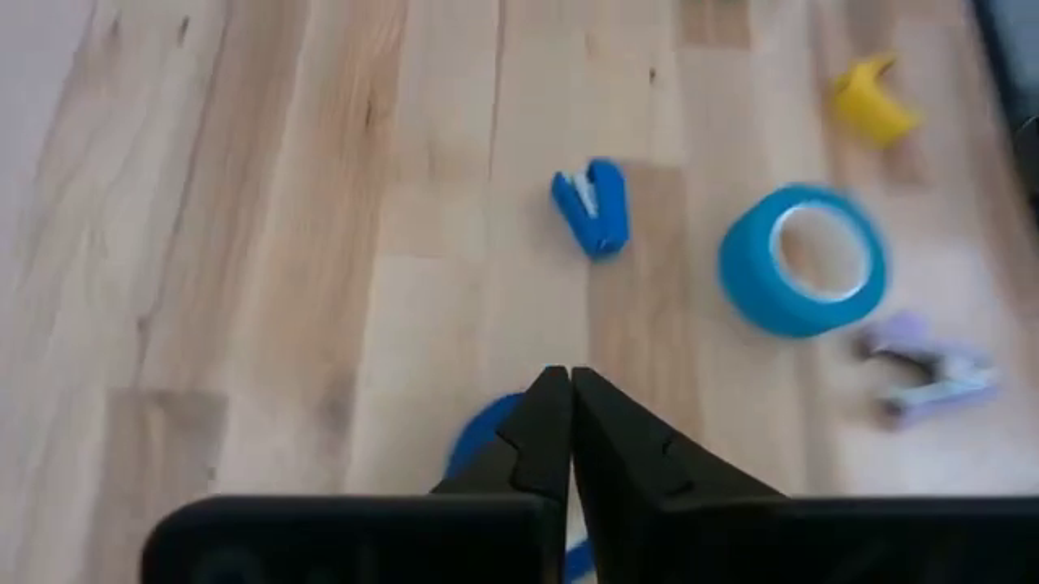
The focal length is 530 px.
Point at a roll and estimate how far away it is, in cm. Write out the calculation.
Pixel: (802, 258)
Opposite edges: (737, 308), (868, 221)
Size in pixels = √((868 - 737)² + (308 - 221)²) = 157 px
True size ≈ 6.5 cm
Depth = focal length × true size / size in pixels = 530 × 6.5 / 157 = 21.9 cm
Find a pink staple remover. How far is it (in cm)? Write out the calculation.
Pixel: (958, 367)
Opposite edges: (912, 313), (945, 408)
Size in pixels = √((945 - 912)² + (408 - 313)²) = 101 px
True size ≈ 4.3 cm
Depth = focal length × true size / size in pixels = 530 × 4.3 / 101 = 22.6 cm
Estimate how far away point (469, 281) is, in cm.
21.3
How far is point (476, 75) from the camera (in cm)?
24.3
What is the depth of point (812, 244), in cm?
22.5
